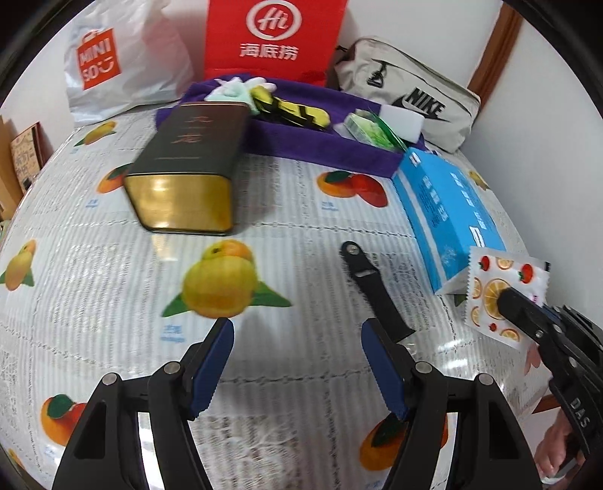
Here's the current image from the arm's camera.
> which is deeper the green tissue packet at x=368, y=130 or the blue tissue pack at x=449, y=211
The green tissue packet.
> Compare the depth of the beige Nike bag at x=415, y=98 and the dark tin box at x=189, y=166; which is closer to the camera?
The dark tin box.
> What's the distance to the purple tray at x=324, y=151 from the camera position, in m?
About 0.235 m.
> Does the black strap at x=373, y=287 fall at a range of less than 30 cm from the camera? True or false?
True.
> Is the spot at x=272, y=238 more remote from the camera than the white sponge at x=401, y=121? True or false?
False.
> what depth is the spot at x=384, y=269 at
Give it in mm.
About 191 mm.
